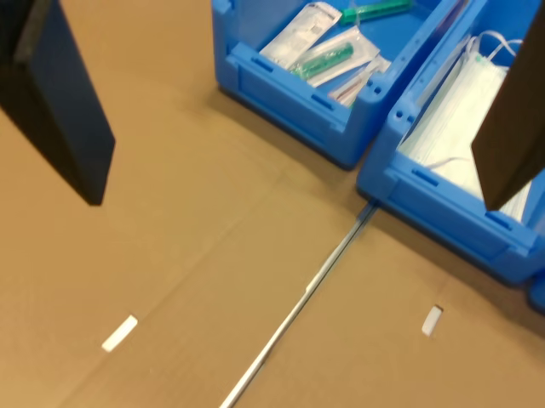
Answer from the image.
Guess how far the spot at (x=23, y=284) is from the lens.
35.1 cm
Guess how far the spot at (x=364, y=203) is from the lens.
43.7 cm
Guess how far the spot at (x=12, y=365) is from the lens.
32.2 cm
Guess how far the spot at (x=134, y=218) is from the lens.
39.2 cm
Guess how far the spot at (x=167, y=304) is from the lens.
36.1 cm
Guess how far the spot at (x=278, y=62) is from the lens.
47.7 cm
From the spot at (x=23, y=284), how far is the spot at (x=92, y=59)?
21.7 cm
